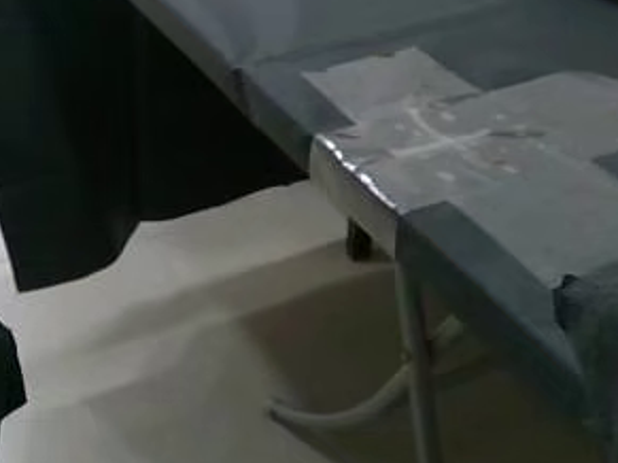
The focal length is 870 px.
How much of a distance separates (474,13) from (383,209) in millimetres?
167

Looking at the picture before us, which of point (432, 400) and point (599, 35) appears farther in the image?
point (432, 400)

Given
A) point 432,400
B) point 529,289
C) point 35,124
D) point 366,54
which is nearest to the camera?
point 529,289

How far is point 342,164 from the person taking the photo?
1.009 ft

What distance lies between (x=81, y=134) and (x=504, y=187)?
73.8cm

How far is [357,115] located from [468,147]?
0.151 feet

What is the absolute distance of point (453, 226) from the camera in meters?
0.272

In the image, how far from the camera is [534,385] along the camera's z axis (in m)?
0.235

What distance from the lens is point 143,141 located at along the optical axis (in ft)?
3.001

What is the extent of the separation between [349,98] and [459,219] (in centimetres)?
9.1

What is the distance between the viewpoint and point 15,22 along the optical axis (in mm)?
860

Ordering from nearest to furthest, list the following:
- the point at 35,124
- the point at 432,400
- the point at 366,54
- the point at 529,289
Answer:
the point at 529,289 < the point at 366,54 < the point at 432,400 < the point at 35,124

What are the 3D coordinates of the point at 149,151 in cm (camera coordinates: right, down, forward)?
(-16.9, -8.5, 91.7)

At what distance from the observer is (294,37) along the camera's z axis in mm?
397

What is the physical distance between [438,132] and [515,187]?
0.044m

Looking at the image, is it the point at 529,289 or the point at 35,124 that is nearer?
the point at 529,289

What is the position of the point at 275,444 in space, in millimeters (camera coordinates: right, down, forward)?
(-42, 270, 1095)

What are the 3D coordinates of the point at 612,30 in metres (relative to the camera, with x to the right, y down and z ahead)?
(0.133, -0.088, 0.393)

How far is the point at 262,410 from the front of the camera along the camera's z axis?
1144 mm

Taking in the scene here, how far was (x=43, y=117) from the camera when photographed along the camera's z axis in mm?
928

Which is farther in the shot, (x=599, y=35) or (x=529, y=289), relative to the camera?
(x=599, y=35)

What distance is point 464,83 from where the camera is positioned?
1.160 feet

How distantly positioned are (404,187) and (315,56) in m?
0.111
